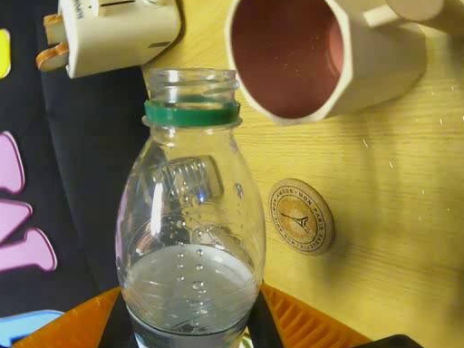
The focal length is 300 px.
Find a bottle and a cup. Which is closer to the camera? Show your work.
Bottle: at (191, 227), depth ≈ 9.2 cm
Cup: at (324, 59), depth ≈ 15.5 cm
Depths: 9.2 < 15.5
Closer: bottle
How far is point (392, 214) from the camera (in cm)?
19.2
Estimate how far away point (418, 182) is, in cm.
16.4
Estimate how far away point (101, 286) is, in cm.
61.7
